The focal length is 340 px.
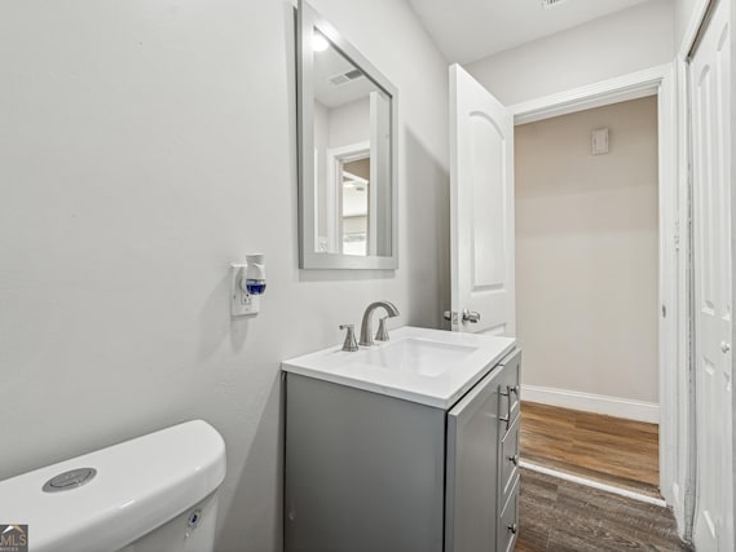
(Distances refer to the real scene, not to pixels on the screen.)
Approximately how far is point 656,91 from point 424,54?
1.22 meters

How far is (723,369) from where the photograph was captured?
1131 millimetres

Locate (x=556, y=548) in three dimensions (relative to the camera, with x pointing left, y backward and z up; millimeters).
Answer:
(-763, -1405, -1103)

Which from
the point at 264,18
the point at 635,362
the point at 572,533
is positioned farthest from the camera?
the point at 635,362

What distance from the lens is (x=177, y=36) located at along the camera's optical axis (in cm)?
76

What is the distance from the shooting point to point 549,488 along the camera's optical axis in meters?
1.78

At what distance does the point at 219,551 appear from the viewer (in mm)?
834

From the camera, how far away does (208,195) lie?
819 mm

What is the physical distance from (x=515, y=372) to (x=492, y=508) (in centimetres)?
45

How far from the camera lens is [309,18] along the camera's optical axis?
109 centimetres

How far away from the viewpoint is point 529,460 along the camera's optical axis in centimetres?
204

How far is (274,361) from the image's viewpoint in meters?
1.00

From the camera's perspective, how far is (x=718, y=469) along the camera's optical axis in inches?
46.0

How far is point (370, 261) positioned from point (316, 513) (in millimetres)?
881

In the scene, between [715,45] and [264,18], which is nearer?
[264,18]

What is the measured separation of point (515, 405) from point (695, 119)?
140 centimetres

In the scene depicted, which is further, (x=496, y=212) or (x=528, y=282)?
(x=528, y=282)

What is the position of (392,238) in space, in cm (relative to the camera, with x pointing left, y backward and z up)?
(-11, -160, 17)

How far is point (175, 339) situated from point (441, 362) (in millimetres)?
915

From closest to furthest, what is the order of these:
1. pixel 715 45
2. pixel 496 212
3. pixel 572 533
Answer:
pixel 715 45 < pixel 572 533 < pixel 496 212

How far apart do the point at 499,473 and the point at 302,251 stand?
94cm

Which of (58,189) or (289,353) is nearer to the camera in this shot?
(58,189)

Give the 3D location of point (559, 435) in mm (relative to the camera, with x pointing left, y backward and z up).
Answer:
(-1290, -2344, -1073)
